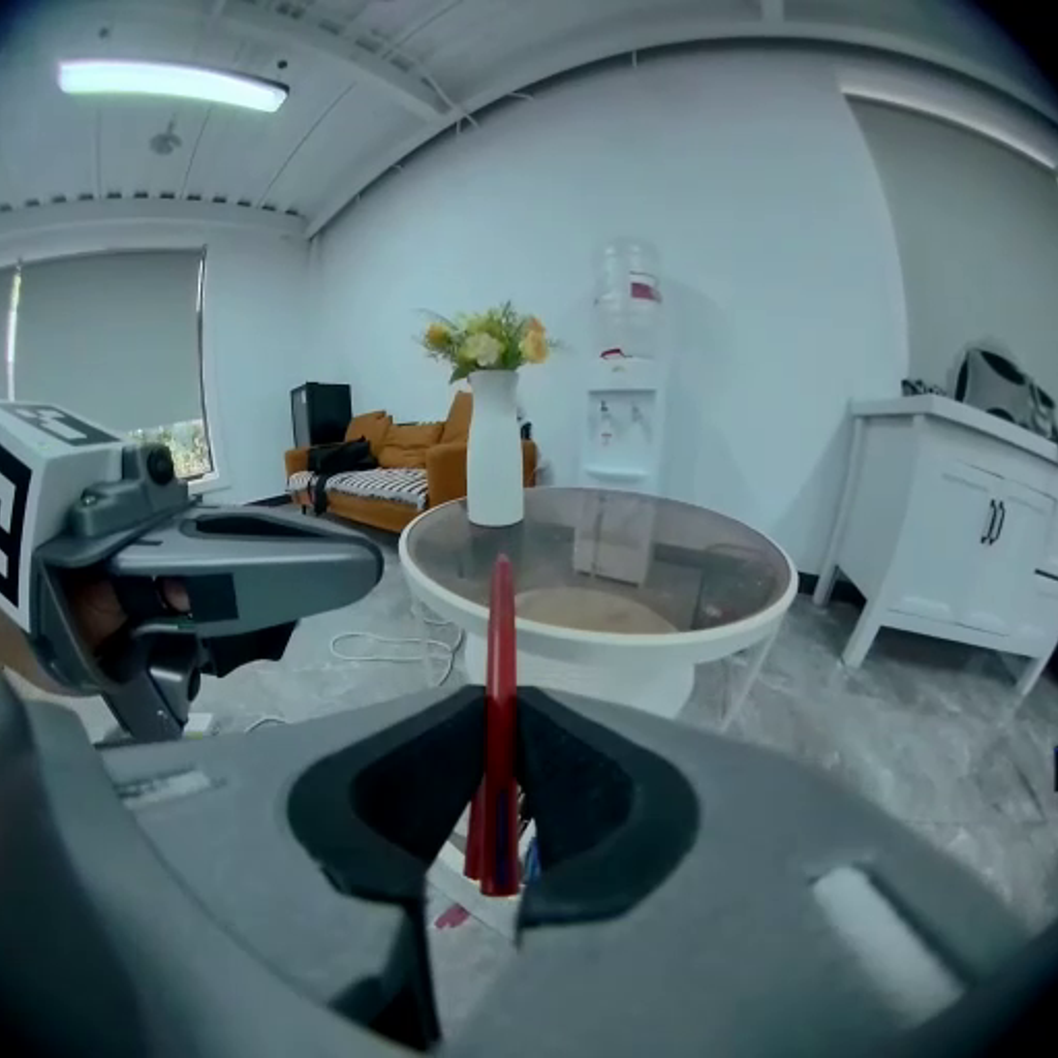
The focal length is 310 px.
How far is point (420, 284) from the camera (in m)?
1.750
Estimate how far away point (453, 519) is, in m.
0.547
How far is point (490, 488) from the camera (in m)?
0.483
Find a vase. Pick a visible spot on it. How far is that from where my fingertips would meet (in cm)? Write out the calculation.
Where the fingertips would meet: at (484, 674), depth ≈ 10.7 cm
Vase: at (492, 434), depth ≈ 45.9 cm
Ahead = object depth − fingertip depth = 45.9 − 10.7 = 35.2 cm
Right of the fingertips ≈ -1.0 cm
Down from the fingertips ≈ -19.3 cm
Distance = √(ahead² + right² + down²) = √(35.2² + (-1.0)² + (-19.3)²) = 40.2 cm
